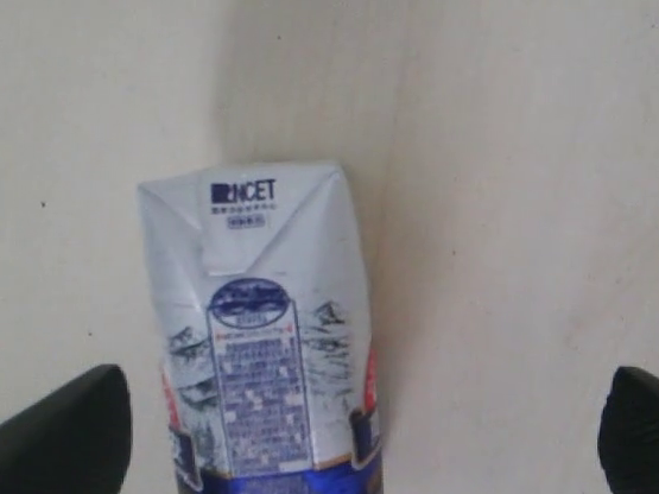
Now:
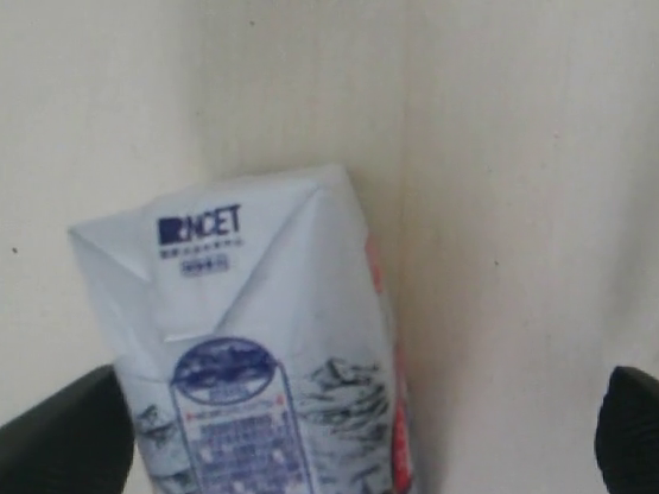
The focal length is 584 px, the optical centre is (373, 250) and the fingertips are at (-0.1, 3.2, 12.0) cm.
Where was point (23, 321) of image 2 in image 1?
[41, 267]
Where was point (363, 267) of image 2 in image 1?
[356, 239]
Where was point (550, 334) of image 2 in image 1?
[490, 311]
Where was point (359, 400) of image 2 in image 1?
[346, 336]
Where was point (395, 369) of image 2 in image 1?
[370, 322]
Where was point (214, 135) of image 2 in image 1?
[232, 127]
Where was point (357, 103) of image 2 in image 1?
[357, 114]
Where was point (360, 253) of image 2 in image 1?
[356, 227]
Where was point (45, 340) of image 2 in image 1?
[58, 287]
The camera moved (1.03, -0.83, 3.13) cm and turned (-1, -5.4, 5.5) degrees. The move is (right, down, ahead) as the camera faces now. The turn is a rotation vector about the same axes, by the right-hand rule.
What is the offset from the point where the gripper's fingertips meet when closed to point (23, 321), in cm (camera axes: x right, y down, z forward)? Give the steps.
Match in image 1: (41, 267)
Lens distortion: small
Corrected for the turn = (41, 267) rotated by (1, 5.4, -5.5) degrees = (113, 284)
Parallax in x = 113 - 23 = 90 px
Pixels from centre = 113 - 373 = -260 px
Depth = (focal length * move right - pixels from centre * move ahead) / parallax = (584 * 1.03 - (-260) * 3.13) / 90 = (601.52 - (-813.8)) / 90 = 1415.32 / 90 = 15.7 cm
Right of the camera = (x - centre x) * depth / focal length = (23 - 373) * 15.7 / 584 = -9.4 cm
Down from the camera = (y - centre y) * depth / focal length = (321 - 250) * 15.7 / 584 = 1.9 cm
Offset = (right, down, depth) - fingertips = (-9.4, 1.9, 15.7) - (-0.1, 3.2, 12.0) = (-9.3, -1.3, 3.7) cm
Would the fingertips close on that exact spot? no
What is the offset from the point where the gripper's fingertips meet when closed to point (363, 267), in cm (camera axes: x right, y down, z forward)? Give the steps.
Match in image 1: (356, 239)
Lens distortion: small
Corrected for the turn = (356, 239) rotated by (1, 5.4, -5.5) degrees = (410, 228)
Parallax in x = 410 - 363 = 47 px
Pixels from centre = 410 - 373 = 37 px
Depth = (focal length * move right - pixels from centre * move ahead) / parallax = (584 * 1.03 - 37 * 3.13) / 47 = (601.52 - 115.81) / 47 = 485.71 / 47 = 10.3 cm
Right of the camera = (x - centre x) * depth / focal length = (363 - 373) * 10.3 / 584 = -0.2 cm
Down from the camera = (y - centre y) * depth / focal length = (267 - 250) * 10.3 / 584 = 0.3 cm
Offset = (right, down, depth) - fingertips = (-0.2, 0.3, 10.3) - (-0.1, 3.2, 12.0) = (-0.1, -2.9, -1.7) cm
Would the fingertips close on that exact spot? no
